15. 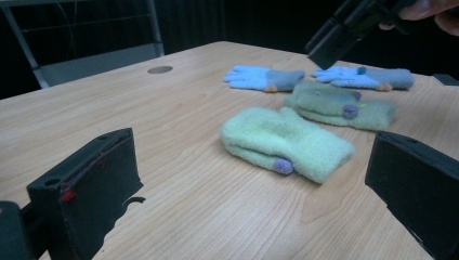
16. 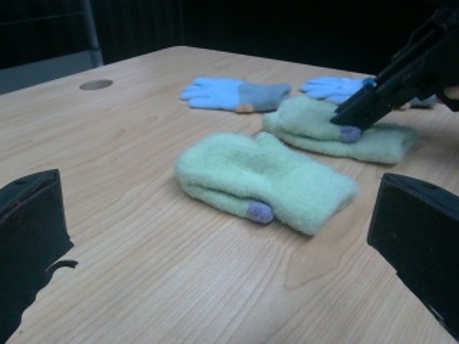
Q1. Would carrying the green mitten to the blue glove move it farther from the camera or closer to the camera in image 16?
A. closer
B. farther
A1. B

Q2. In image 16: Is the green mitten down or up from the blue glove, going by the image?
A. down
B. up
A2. A

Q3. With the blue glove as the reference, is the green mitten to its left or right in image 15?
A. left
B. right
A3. A

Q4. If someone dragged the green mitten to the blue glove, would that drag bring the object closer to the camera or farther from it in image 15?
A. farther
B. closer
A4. A

